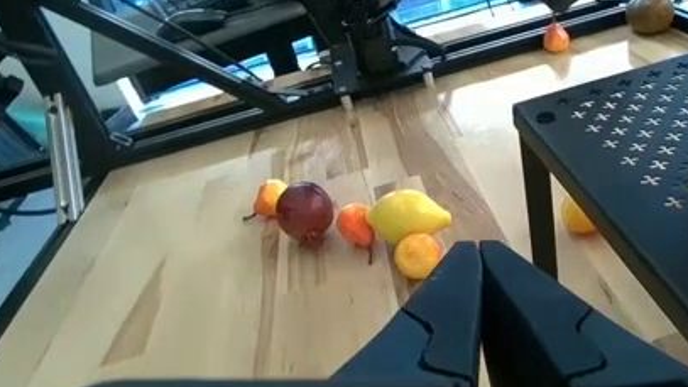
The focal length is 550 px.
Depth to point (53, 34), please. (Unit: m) 0.673 m, roughly.
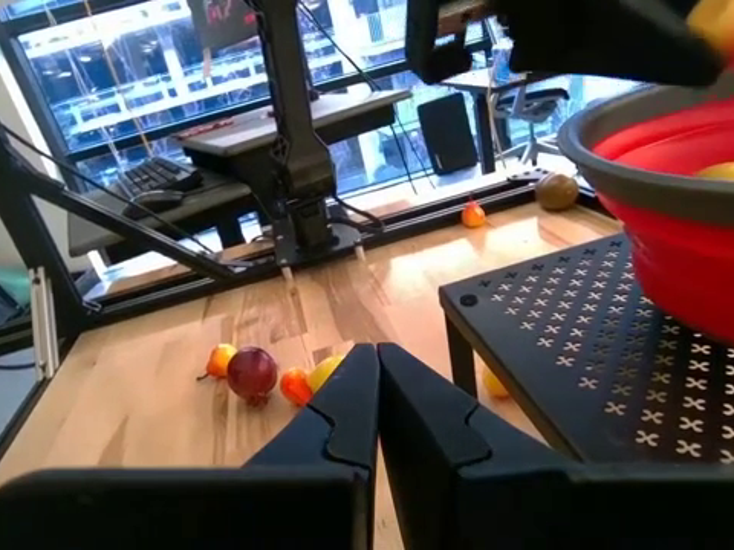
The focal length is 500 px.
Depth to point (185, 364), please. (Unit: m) 0.542 m, roughly.
